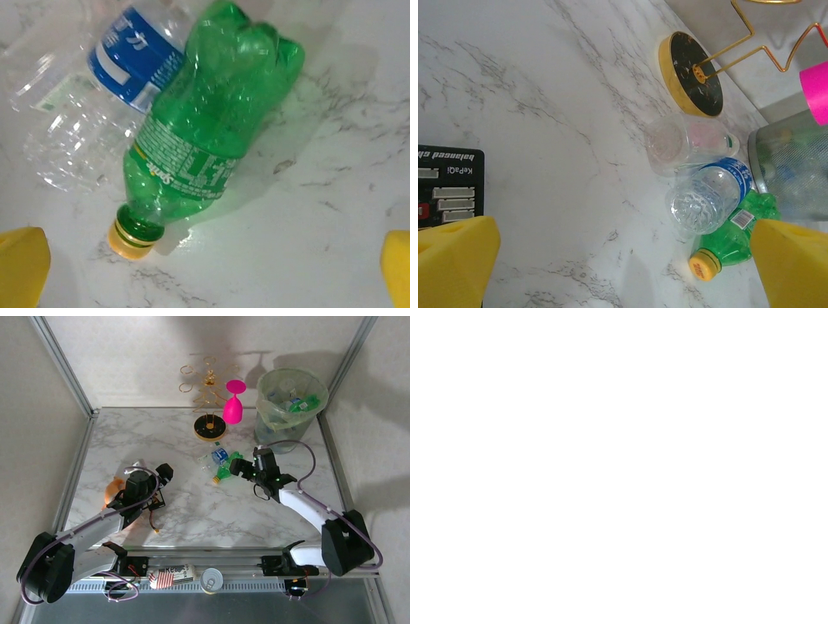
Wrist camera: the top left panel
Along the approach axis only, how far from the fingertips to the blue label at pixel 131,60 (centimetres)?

12.1 cm

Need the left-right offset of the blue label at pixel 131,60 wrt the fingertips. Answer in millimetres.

49 mm to the left

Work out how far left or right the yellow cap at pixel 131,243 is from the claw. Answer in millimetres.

51 mm to the left

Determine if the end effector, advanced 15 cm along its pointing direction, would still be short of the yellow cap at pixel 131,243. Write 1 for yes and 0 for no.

0

